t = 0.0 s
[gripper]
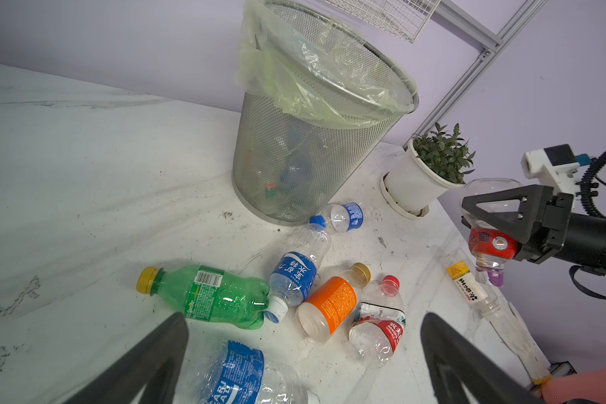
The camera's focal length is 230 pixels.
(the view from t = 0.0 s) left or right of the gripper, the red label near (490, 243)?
Right
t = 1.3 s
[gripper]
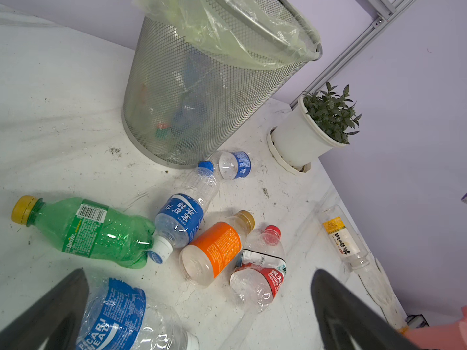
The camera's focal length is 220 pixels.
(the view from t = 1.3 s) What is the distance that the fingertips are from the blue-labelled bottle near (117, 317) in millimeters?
184 millimetres
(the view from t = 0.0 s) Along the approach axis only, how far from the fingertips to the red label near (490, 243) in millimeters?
187 millimetres
